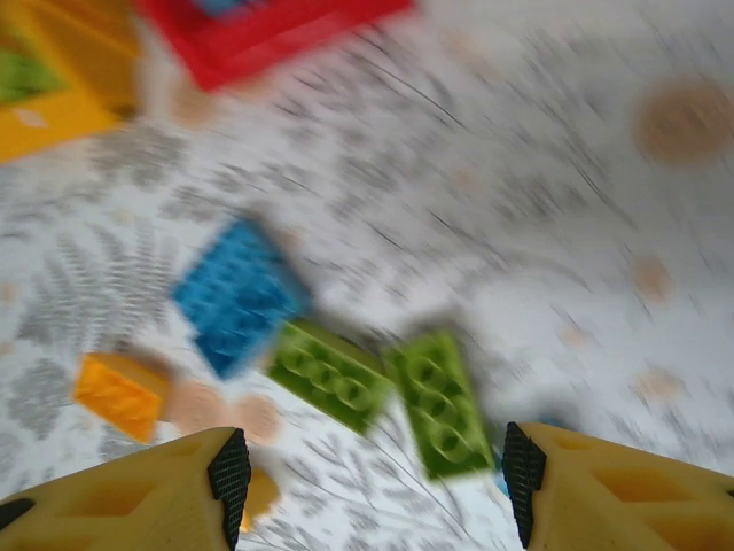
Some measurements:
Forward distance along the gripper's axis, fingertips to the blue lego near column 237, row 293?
Counting only the direction the gripper points, the blue lego near column 237, row 293 is ahead of the jaw tips by 14.3 cm.

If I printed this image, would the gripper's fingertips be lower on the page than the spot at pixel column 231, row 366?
Yes.

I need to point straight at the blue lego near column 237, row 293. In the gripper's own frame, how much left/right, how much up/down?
Aligning the claw with the blue lego near column 237, row 293 in the end effector's frame takes 7.1 cm left and 3.8 cm down.

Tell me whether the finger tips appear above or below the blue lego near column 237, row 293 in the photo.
In the photo, the finger tips are below the blue lego near column 237, row 293.

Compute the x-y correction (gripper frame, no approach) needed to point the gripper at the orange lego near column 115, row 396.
To center the orange lego near column 115, row 396 on the tool axis, the gripper moves 15.4 cm left and 10.8 cm down.

